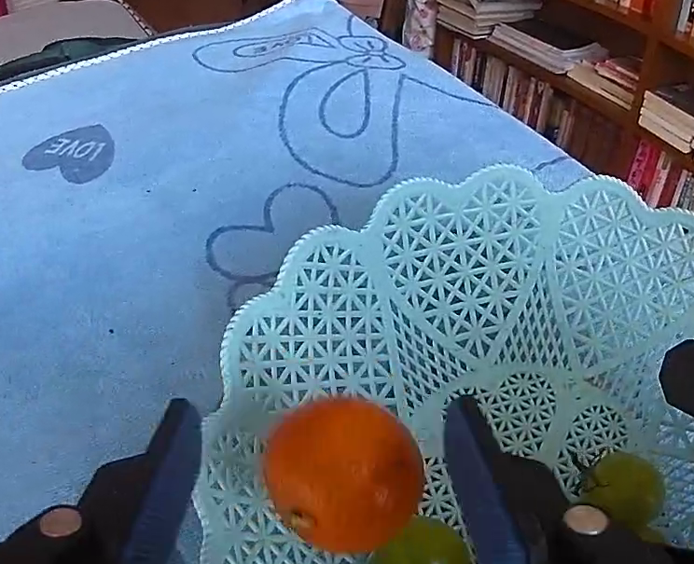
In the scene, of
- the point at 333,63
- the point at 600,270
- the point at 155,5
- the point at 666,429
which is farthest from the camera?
the point at 155,5

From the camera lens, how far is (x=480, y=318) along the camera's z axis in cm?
22.8

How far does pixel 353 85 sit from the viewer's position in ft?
1.321

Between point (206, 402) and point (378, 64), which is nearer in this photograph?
point (206, 402)

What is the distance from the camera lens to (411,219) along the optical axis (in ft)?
0.707

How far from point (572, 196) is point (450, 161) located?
0.442 ft

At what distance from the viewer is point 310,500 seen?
110 mm

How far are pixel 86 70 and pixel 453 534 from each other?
45.8 cm

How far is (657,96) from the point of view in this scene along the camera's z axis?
1203 mm

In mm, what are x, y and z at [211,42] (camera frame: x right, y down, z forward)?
(-119, -212, 467)

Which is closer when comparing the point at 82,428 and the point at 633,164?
the point at 82,428

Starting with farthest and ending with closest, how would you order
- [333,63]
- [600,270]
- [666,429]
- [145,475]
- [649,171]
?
[649,171], [333,63], [600,270], [666,429], [145,475]

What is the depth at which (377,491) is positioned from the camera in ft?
0.363

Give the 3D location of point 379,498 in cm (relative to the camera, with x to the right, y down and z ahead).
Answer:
(0.7, 4.4, 11.1)

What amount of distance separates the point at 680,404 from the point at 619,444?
0.236ft

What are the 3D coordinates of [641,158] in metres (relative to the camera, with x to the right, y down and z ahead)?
(0.781, -0.318, 1.354)

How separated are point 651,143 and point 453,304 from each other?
1.329 metres

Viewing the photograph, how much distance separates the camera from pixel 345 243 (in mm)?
206

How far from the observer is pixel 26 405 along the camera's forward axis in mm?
210

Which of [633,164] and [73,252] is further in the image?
[633,164]

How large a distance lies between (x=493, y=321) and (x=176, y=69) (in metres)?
0.333

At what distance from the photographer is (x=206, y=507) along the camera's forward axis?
5.58 inches

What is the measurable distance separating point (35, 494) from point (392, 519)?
14.7 centimetres
